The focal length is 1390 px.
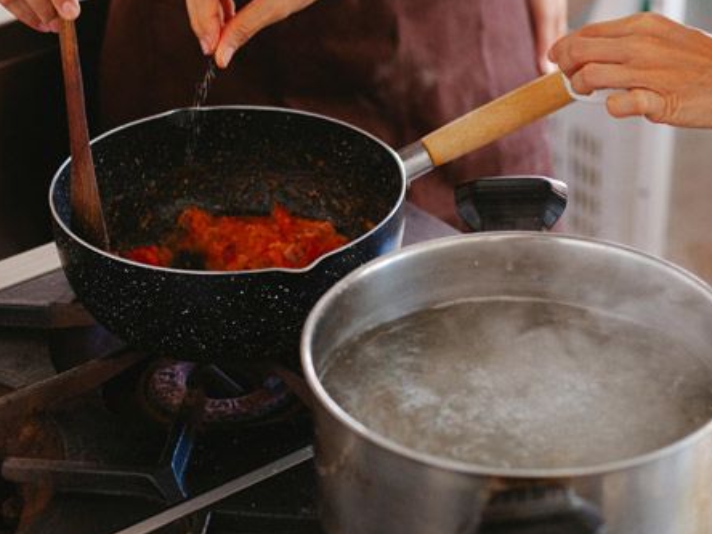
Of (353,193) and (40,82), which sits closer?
(353,193)

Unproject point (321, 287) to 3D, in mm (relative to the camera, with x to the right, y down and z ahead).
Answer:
(-27, 16, 1079)

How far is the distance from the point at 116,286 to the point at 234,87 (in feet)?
2.75

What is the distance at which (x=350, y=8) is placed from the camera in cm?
183

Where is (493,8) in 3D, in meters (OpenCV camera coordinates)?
(0.19, -0.36, 1.96)

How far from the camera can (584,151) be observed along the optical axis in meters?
2.71

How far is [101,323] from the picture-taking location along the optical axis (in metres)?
1.14

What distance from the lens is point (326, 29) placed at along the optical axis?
1834 millimetres

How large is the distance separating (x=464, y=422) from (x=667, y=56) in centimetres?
45

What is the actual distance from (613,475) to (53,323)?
681mm

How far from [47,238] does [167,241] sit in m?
0.93

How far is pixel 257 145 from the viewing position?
1.37 m

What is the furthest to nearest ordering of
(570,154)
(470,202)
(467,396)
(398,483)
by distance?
(570,154) > (470,202) > (467,396) > (398,483)

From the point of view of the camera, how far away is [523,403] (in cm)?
92

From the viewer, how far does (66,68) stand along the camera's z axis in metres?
1.23

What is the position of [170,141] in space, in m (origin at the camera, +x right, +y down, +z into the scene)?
(-0.18, -0.12, 1.35)

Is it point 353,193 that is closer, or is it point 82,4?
point 353,193

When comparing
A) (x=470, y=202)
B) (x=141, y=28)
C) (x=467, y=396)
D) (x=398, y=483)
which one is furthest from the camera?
(x=141, y=28)

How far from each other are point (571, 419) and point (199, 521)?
30 cm

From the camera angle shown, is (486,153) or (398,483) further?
(486,153)

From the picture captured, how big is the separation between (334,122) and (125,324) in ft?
1.09

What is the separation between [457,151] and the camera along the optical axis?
4.05 ft

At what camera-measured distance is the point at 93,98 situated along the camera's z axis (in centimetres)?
216
